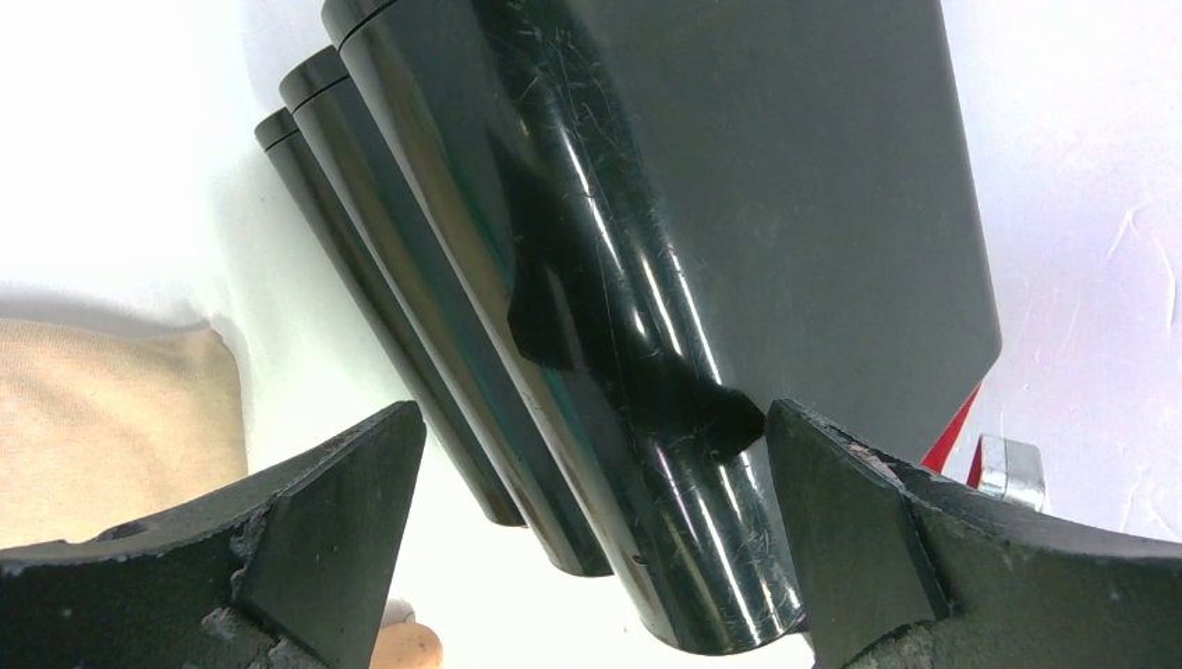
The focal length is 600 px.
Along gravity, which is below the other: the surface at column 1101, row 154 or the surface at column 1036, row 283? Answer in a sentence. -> The one that's lower is the surface at column 1036, row 283.
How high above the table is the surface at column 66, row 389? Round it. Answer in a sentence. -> Measured up from the table, the surface at column 66, row 389 is at 0.02 metres.
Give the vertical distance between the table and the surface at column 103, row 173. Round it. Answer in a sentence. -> The surface at column 103, row 173 is 0.00 metres above the table.
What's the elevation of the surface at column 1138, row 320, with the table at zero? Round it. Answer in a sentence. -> Relative to the table, the height of the surface at column 1138, row 320 is 0.14 metres.
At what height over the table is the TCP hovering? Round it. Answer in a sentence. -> To bring its tips level with the table, the hand must descend 0.16 metres.
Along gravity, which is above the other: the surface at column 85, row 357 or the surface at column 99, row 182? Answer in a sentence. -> The one that's higher is the surface at column 85, row 357.
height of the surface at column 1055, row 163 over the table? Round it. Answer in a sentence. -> Measured up from the table, the surface at column 1055, row 163 is at 0.09 metres.
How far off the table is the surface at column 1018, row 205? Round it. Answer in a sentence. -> Measured up from the table, the surface at column 1018, row 205 is at 0.06 metres.
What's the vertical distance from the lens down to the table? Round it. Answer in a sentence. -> The lens's height over the table is 0.28 metres.
